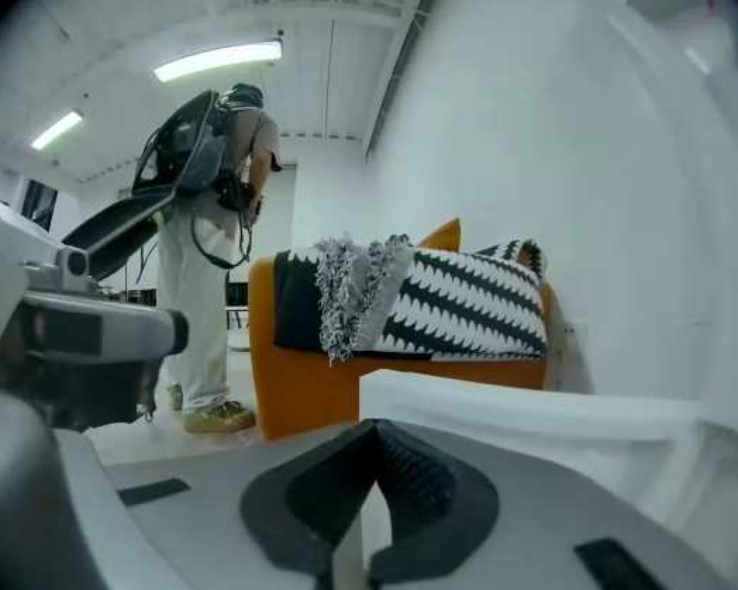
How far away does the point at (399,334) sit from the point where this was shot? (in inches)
Estimated at 11.7 inches.
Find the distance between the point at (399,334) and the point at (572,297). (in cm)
They're about 45.1 centimetres apart.
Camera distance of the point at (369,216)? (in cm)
That's 264.9 centimetres.
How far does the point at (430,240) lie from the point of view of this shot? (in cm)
About 55.3 centimetres from the camera.
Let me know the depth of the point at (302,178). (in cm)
About 265.9 centimetres from the camera.
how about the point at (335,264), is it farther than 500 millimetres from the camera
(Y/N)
N
